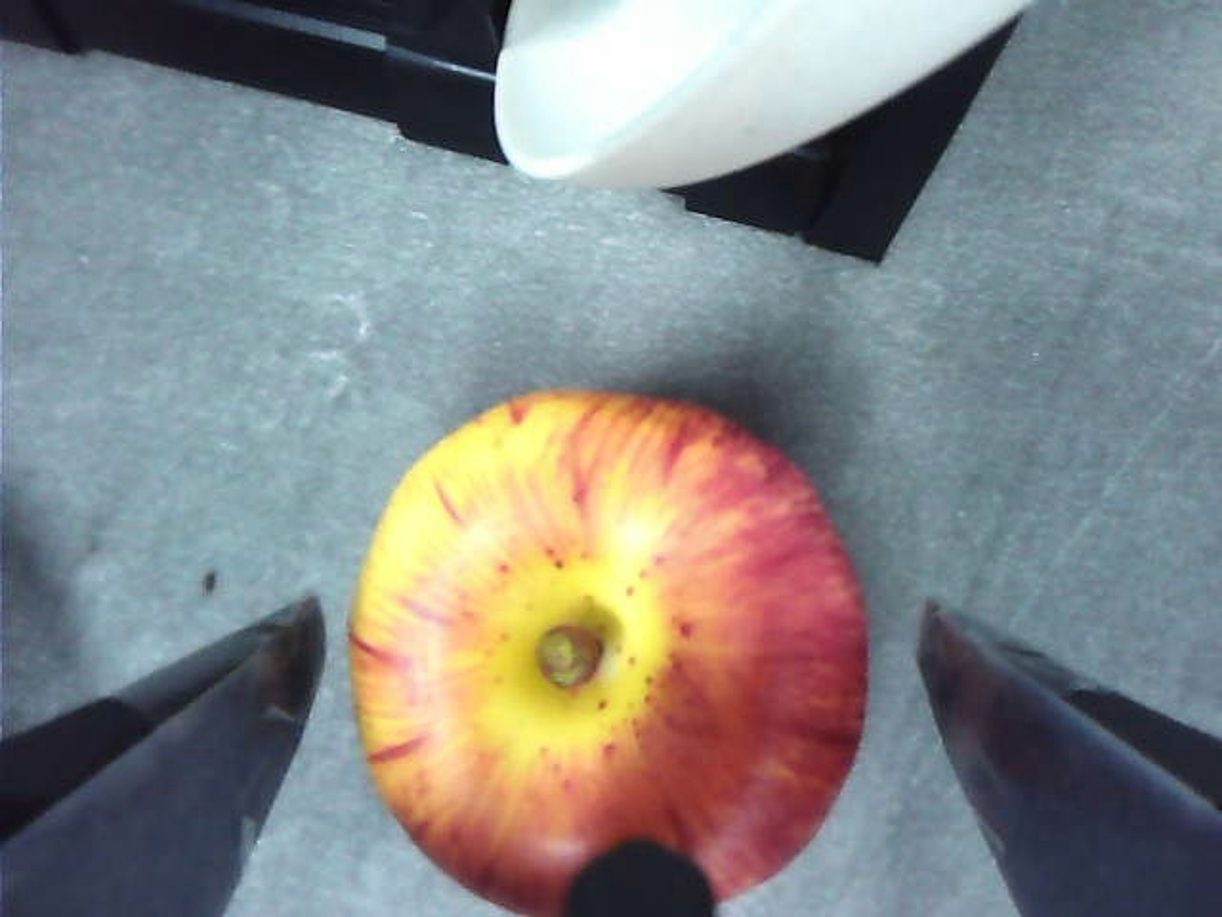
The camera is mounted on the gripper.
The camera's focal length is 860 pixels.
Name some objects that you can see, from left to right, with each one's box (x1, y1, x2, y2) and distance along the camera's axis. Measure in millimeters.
- red and yellow apple: [349, 392, 867, 915]; 103 mm
- white plastic object: [495, 0, 1029, 187]; 77 mm

